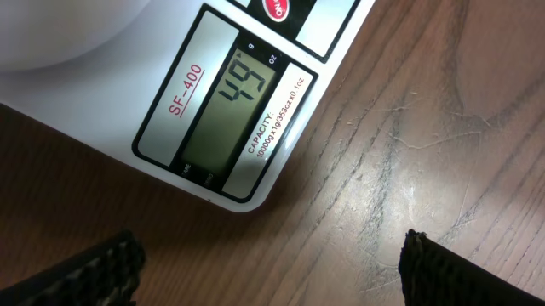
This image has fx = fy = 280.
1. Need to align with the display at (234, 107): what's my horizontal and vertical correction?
1.7 cm left / 3.7 cm up.
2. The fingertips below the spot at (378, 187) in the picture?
Yes.
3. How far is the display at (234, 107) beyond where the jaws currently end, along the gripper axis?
Around 4.8 cm.
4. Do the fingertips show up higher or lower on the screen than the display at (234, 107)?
Lower.
